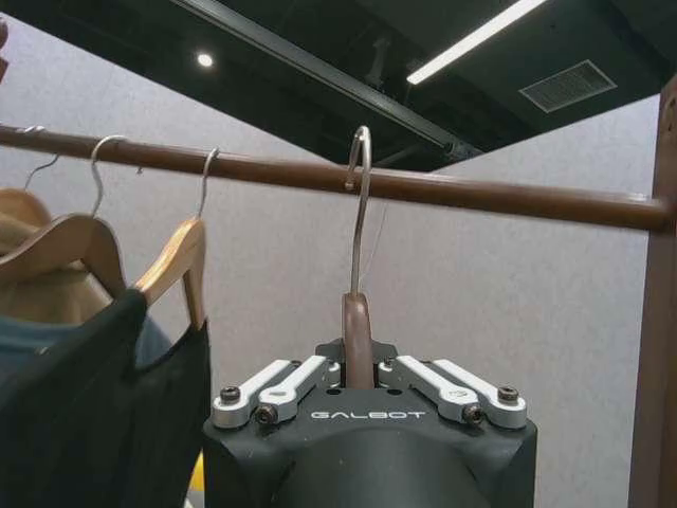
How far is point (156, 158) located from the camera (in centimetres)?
39.3

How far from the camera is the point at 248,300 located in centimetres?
202.1

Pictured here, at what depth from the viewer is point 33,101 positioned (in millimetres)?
1661

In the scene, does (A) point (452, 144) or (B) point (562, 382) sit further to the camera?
(A) point (452, 144)

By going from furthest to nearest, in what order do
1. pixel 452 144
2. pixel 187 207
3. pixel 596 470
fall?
1. pixel 452 144
2. pixel 187 207
3. pixel 596 470

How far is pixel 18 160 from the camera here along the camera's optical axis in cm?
162.4

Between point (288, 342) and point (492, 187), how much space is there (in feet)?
6.240

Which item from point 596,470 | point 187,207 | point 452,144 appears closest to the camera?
point 596,470

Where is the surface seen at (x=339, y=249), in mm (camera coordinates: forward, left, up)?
(2243, -26, 38)

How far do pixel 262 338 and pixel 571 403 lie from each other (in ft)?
4.559

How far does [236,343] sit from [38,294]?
1.610 metres

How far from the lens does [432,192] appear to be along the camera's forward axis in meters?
0.308

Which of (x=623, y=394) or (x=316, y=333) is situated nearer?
(x=623, y=394)

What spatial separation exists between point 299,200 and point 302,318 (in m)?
0.609

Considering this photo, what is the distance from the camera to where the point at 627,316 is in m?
0.998

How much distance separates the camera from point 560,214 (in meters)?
0.278

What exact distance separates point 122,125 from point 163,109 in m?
0.196

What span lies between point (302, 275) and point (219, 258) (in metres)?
0.431

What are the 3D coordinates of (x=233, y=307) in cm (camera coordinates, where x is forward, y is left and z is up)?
(198.7, 48.4, -24.5)

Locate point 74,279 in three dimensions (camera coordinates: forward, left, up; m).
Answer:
(0.465, 0.294, -0.027)

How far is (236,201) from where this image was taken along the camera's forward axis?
2.001 m

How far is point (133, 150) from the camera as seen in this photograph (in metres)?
0.400

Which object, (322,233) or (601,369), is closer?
(601,369)
